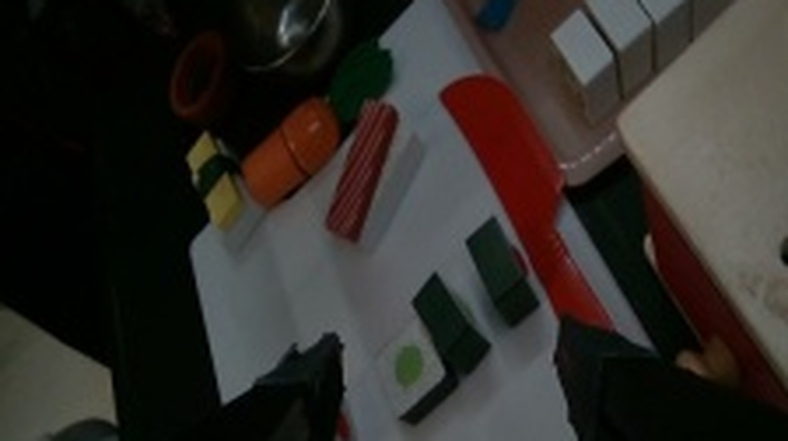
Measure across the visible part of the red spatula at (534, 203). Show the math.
True size ≈ 3.1 cm
Opposite edges: (512, 215), (561, 189)
Apparent size = √((561 - 512)² + (215 - 189)²) = 55 px
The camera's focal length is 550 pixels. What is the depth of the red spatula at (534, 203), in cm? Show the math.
Distance = focal length · true size / apparent size = 550 · 3.1 / 55 = 31.0 cm
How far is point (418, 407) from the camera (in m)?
0.320
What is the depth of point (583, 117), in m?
0.329
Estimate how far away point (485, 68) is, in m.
0.361
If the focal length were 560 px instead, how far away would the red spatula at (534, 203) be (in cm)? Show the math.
Distance = focal length · true size / apparent size = 560 · 3.1 / 55 = 31.6 cm
